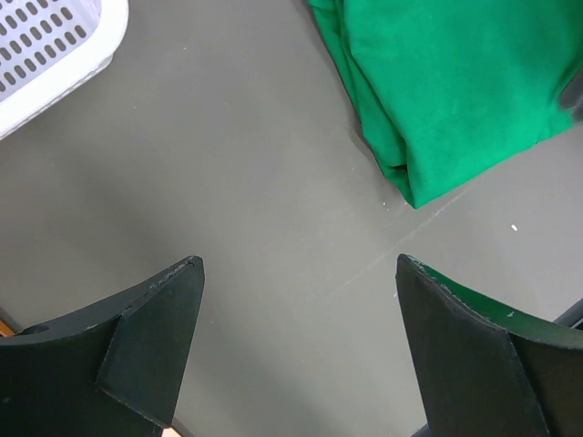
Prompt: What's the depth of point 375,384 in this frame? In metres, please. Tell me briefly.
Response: Somewhere near 0.368 metres.

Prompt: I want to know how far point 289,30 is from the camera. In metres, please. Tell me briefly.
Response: Close to 0.311 metres.

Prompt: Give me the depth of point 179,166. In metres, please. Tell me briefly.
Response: Estimated at 0.315 metres.

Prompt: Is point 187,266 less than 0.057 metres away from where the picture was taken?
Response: no

